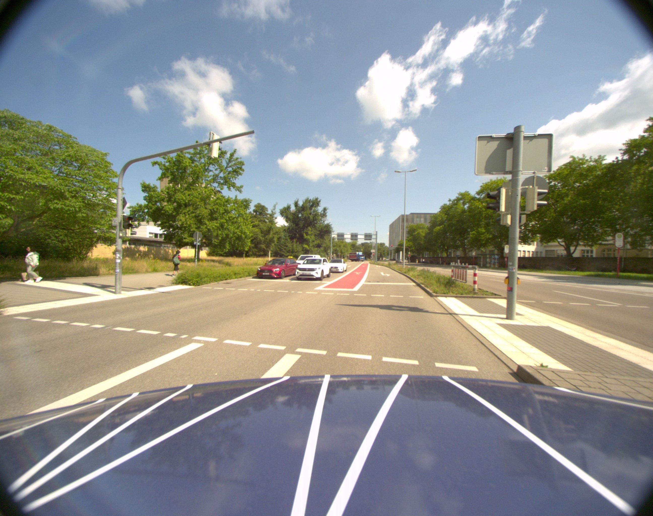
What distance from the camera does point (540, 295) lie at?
1006cm

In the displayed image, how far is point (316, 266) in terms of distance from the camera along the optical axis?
50.4 feet

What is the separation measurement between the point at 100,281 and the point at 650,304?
24104mm

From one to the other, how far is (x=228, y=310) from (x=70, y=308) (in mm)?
5085

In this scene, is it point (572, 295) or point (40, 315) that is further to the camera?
point (572, 295)

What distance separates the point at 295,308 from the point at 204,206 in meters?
19.9

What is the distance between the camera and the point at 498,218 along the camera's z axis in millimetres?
5569

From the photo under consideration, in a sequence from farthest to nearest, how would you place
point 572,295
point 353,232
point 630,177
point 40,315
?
point 353,232 > point 630,177 > point 572,295 > point 40,315

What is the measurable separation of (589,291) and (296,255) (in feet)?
164

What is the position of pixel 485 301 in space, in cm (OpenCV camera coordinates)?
(560, 146, 814)

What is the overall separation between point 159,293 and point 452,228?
54.4 m

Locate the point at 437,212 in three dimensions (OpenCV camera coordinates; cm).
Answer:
(2758, -1197, 5746)

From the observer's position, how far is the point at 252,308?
7653 millimetres

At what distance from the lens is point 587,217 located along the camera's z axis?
31014mm

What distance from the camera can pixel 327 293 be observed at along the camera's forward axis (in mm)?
10778

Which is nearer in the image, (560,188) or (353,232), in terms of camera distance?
(560,188)

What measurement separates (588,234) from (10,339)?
48.2 meters

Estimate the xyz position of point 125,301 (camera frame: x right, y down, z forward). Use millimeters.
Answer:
(-7580, 1542, 8600)

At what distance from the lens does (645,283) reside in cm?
1511

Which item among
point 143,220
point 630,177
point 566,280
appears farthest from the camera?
point 630,177

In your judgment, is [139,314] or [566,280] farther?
[566,280]

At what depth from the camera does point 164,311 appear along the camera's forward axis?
713 cm

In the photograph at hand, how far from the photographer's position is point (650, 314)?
6.80 meters
